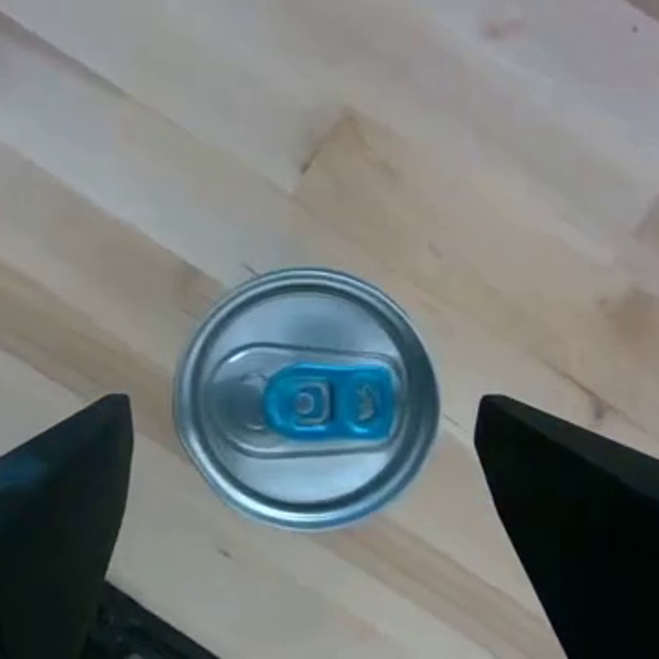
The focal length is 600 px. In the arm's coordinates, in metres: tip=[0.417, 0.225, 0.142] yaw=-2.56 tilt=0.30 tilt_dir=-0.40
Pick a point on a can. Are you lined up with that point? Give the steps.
Can: at (306, 385)
Going straight down, the gripper lands at: (327, 417)
Gap right in the image ≈ -0.004 m
Gap up in the image ≈ 0.006 m
Image right, in the arm's axes = (cos(yaw), sin(yaw)) = (cos(-2.56), sin(-2.56)) = (-0.836, -0.549)
Image up, in the arm's axes = (-sin(yaw), cos(yaw)) = (0.549, -0.836)
Move = gap right * image right + gap up * image up = -0.004 * (-0.836, -0.549) + 0.006 * (0.549, -0.836) = (0.007, -0.003) m
Goal = tip + move = (0.417, 0.225) + (0.007, -0.003) = (0.424, 0.222) m
Distance to move = sqrt(0.007^2 + (-0.003)^2) = 0.008 m
Lined up (within 0.02 m)? 0.008 < 0.02, so yes
